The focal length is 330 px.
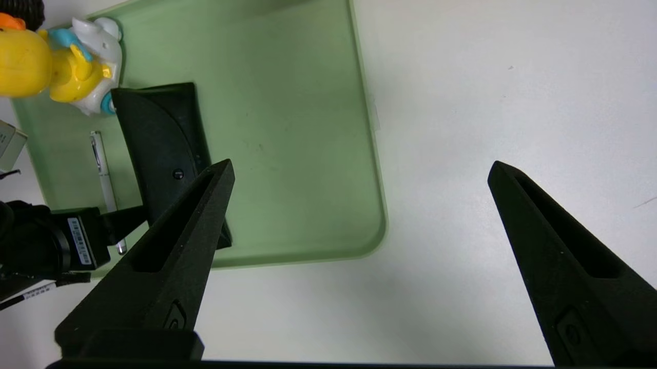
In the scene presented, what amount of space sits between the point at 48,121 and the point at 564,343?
0.48 meters

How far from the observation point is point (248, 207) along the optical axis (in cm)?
32.9

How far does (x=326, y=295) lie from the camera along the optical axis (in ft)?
1.08

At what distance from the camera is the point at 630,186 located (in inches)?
9.90

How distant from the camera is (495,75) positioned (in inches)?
10.17

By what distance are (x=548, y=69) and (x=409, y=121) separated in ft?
0.36

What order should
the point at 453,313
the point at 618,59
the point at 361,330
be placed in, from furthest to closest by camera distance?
the point at 361,330, the point at 453,313, the point at 618,59

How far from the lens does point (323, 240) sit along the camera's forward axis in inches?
12.49

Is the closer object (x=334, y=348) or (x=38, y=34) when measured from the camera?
(x=38, y=34)

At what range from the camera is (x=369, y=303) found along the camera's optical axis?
321 mm

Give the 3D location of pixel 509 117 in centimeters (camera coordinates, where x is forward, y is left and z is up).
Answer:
(26.2, -14.1, 5.5)

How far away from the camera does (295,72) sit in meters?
0.29

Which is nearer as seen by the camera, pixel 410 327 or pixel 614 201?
pixel 614 201

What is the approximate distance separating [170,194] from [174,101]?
0.280ft

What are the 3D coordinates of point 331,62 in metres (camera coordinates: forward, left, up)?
(0.283, 0.000, 0.106)

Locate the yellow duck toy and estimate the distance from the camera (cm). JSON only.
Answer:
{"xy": [56, 66], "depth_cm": 27.7}

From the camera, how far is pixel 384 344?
326 millimetres

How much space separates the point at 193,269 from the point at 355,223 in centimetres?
23.0
